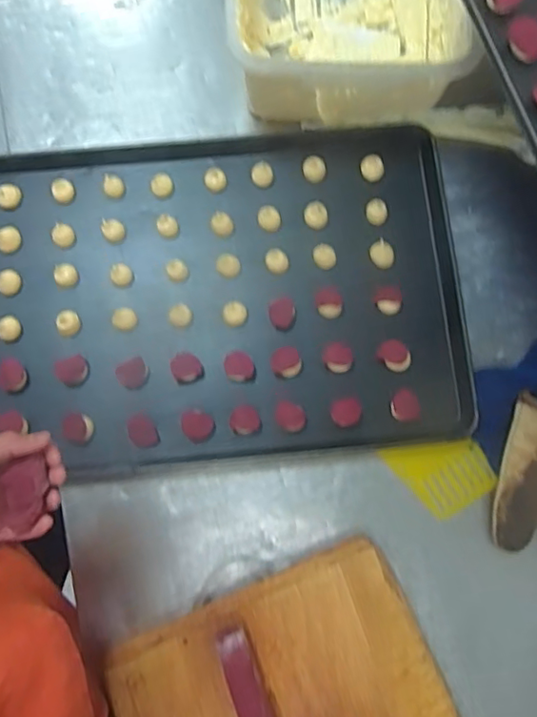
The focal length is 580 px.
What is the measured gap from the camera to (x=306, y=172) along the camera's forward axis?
0.732 meters

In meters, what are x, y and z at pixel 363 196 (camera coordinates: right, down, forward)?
(0.120, -0.207, 0.730)

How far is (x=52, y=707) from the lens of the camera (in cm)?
50.7

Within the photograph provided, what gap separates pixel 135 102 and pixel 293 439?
50.0cm

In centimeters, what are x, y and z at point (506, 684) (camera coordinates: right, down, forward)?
(26.0, 35.5, 64.2)

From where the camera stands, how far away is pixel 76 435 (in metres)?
0.681

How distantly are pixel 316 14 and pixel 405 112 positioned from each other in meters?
0.209

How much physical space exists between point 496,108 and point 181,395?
536 millimetres

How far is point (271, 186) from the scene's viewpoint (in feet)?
2.414

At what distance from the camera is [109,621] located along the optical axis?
650mm

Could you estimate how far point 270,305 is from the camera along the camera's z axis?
703 millimetres

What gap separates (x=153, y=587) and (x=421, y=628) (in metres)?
0.302

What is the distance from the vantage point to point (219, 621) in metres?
0.625

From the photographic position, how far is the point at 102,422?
685 mm

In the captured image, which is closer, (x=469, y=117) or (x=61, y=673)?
(x=61, y=673)

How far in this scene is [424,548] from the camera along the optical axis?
0.670 meters

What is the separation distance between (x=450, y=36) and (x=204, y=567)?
2.357ft

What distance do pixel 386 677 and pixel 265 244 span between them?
506mm

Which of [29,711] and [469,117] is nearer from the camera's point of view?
[29,711]

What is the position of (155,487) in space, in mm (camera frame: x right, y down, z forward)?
(-132, 149, 677)
